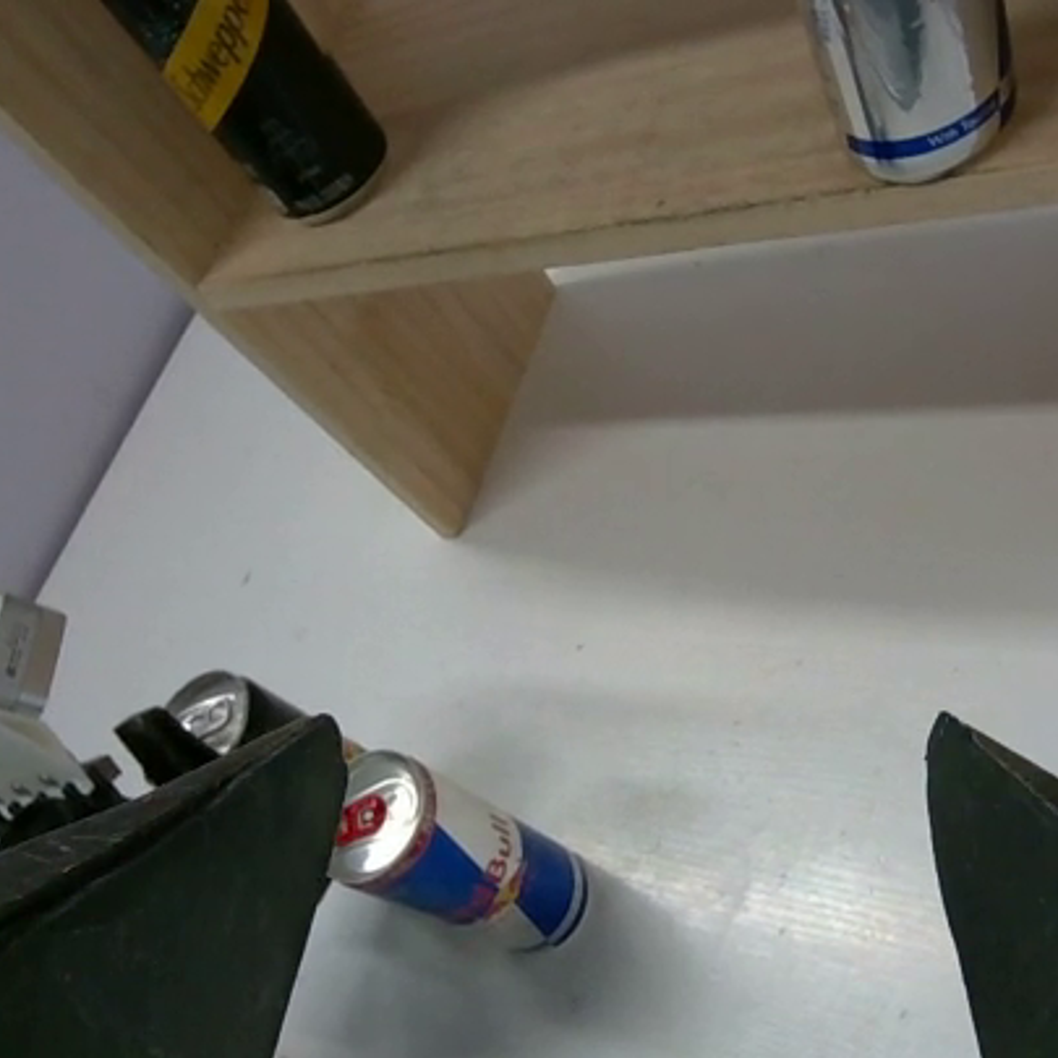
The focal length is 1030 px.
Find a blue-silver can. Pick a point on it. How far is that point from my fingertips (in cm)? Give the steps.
Where the fingertips would meet: pixel (629, 748), depth ~ 14.9 cm
Blue-silver can: pixel (920, 79), depth ~ 27.1 cm
Forward = object depth - fingertip depth = 27.1 - 14.9 = 12.2 cm
Right of the fingertips ~ 7.3 cm
Down from the fingertips ~ -16.3 cm
Total distance = sqrt(forward**2 + right**2 + down**2) = sqrt(12.2**2 + 7.3**2 + (-16.3)**2) = 21.6 cm
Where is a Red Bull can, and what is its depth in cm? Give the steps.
Location: (427, 847)
Opposite edges: (437, 915), (482, 801)
Apparent size = sqrt((482 - 437)**2 + (915 - 801)**2) = 123 px
Real size ~ 4.7 cm
Depth = focal length * real size / apparent size = 1030 * 4.7 / 123 = 39.4 cm
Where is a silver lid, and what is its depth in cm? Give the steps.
Location: (387, 798)
Opposite edges: (371, 879), (396, 757)
Apparent size = sqrt((396 - 371)**2 + (879 - 757)**2) = 125 px
Real size ~ 4.6 cm
Depth = focal length * real size / apparent size = 1030 * 4.6 / 125 = 37.9 cm
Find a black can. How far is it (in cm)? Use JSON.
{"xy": [241, 64], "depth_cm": 36.7}
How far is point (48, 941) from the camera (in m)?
0.081
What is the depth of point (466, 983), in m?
0.481
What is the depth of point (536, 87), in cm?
41.3
